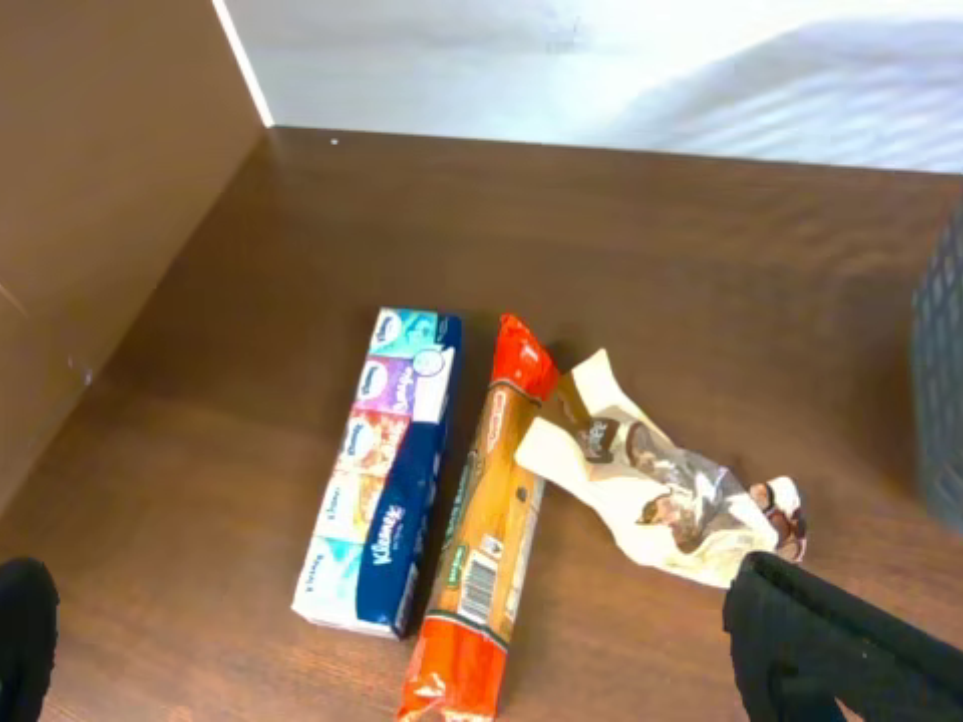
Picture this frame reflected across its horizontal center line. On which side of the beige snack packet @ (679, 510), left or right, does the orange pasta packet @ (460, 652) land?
Left.

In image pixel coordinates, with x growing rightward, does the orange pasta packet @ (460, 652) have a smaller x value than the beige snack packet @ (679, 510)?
Yes.

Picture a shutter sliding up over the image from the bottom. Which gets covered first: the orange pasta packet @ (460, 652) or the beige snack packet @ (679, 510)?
The orange pasta packet.

